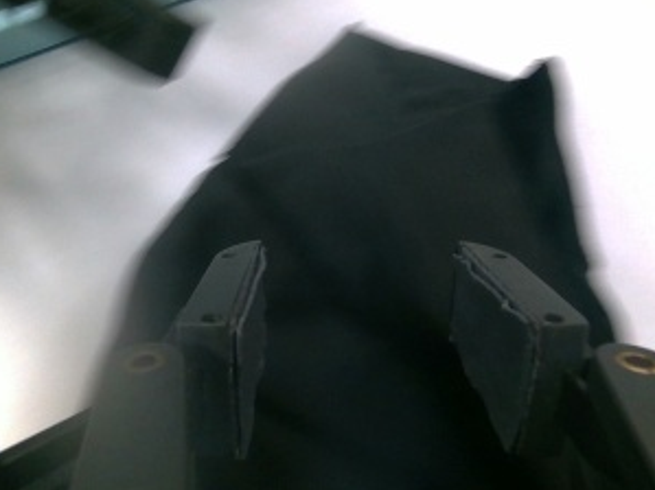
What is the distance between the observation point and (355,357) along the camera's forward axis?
0.516ft

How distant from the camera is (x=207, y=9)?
291 millimetres

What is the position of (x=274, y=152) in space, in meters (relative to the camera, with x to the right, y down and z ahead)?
(-0.024, -0.042, 0.215)

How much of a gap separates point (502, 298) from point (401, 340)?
0.275 ft

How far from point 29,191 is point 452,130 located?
19.0 cm

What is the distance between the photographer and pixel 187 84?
24.7 cm

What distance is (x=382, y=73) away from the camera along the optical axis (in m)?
0.25

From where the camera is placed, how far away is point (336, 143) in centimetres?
21.7

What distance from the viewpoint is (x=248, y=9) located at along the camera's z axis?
29.1cm

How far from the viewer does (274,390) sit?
151 mm

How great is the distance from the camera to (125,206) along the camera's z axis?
19.7 cm

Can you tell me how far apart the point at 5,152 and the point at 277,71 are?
13.7 centimetres

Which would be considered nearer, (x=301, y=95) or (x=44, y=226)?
(x=44, y=226)

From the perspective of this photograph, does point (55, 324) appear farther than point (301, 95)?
No

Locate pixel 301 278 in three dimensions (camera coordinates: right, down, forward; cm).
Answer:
(-1.0, 1.2, 17.5)

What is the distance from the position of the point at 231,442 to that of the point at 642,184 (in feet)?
0.67

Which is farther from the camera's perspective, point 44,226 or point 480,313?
point 44,226

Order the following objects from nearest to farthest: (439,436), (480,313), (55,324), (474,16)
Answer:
(480,313)
(439,436)
(55,324)
(474,16)

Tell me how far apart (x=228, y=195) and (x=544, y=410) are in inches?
6.06

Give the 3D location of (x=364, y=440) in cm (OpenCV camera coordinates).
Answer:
(1.0, 5.4, 13.1)

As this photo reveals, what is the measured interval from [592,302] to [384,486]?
101mm

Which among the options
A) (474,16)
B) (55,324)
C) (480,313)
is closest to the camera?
(480,313)

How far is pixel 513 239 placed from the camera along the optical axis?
7.30 inches
